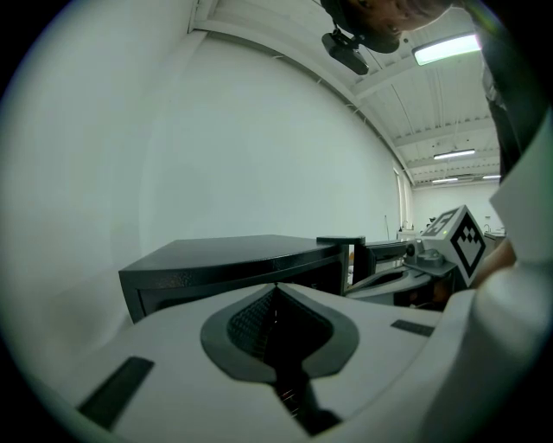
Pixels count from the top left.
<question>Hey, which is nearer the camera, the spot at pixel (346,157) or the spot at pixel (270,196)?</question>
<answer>the spot at pixel (270,196)</answer>
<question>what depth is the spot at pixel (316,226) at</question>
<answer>94.0 cm</answer>
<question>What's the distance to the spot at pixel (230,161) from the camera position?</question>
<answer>62.1 cm</answer>
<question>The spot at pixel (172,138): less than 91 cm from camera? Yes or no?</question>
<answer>yes</answer>
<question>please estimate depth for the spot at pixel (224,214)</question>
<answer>60.3 cm</answer>
